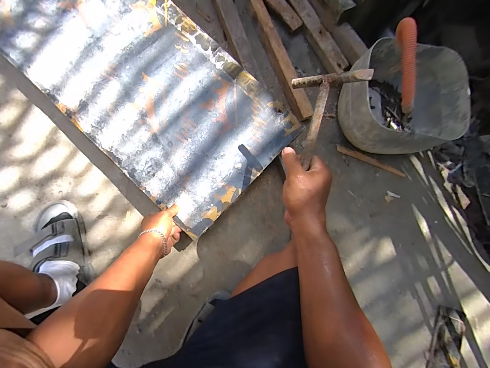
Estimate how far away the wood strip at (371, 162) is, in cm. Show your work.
Opposite edges: (336, 147), (405, 174)
Real size ~ 24.3 cm
Size in pixels = sqrt((405 - 336)**2 + (174 - 147)**2) = 74 px
Focal length ~ 220 px
Distance = focal length * real size / size in pixels = 220 * 24.3 / 74 = 72.2 cm
